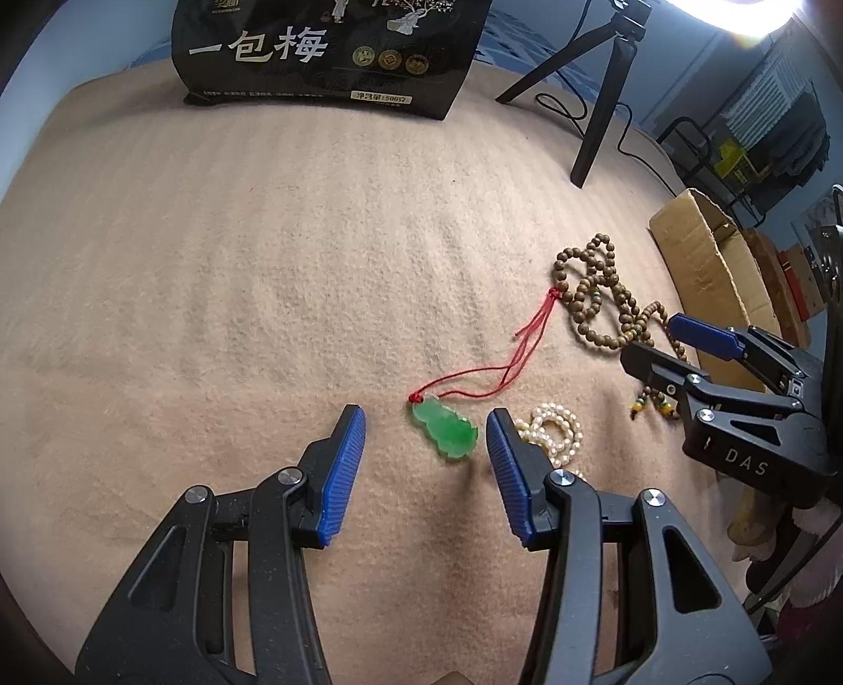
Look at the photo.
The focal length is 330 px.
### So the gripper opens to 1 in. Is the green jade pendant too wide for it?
No

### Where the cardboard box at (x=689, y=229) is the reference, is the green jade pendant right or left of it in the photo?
left

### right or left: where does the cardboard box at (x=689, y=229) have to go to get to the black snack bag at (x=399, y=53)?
left

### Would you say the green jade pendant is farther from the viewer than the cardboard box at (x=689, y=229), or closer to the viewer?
closer

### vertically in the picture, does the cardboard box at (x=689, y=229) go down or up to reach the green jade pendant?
down

